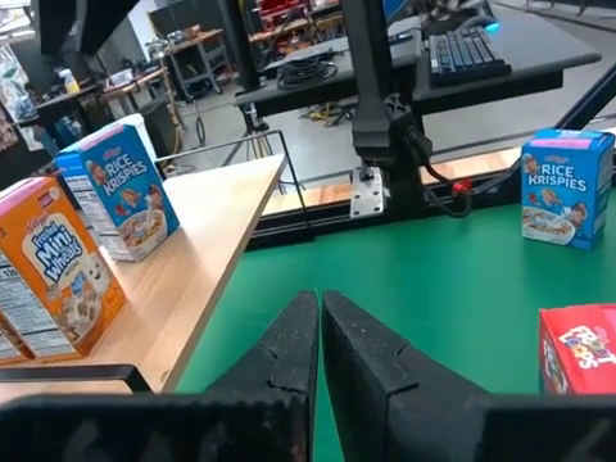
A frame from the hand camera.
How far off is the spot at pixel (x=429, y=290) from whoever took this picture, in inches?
Approximately 19.1 inches
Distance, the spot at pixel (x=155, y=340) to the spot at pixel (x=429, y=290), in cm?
Approximately 31.3 centimetres
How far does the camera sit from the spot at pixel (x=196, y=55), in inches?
Approximately 202.9 inches
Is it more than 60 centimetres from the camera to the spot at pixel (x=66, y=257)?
No
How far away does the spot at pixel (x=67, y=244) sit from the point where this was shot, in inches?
Approximately 11.9 inches
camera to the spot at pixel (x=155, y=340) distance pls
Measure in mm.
Approximately 296 millimetres
